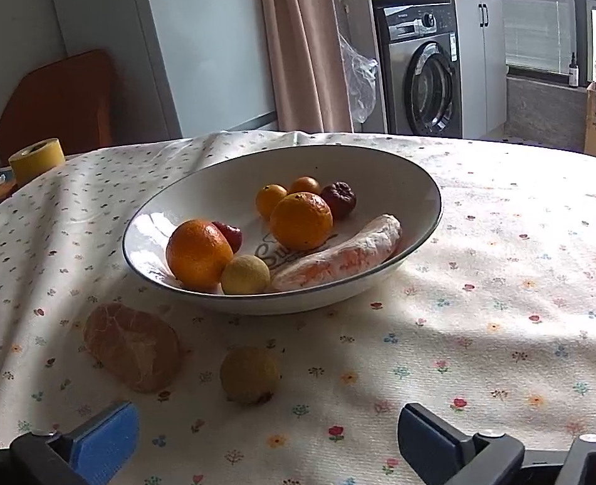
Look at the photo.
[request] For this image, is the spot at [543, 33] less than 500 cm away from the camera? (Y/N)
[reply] Y
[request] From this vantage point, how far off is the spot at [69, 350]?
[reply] 25.6 cm
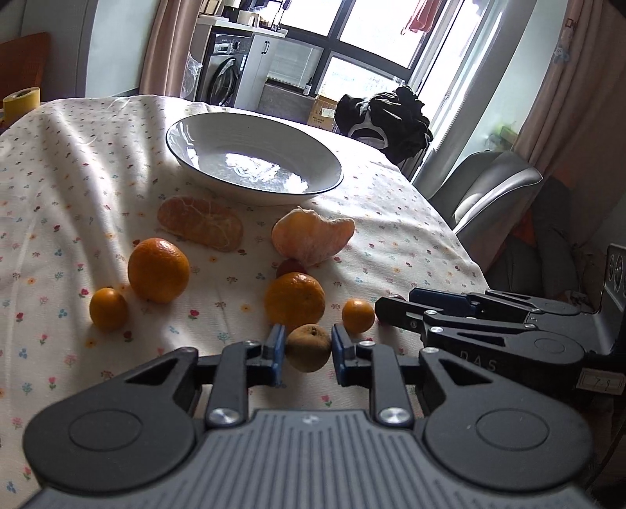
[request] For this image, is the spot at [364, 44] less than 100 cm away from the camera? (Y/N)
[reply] N
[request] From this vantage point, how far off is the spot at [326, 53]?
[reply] 224.0 cm
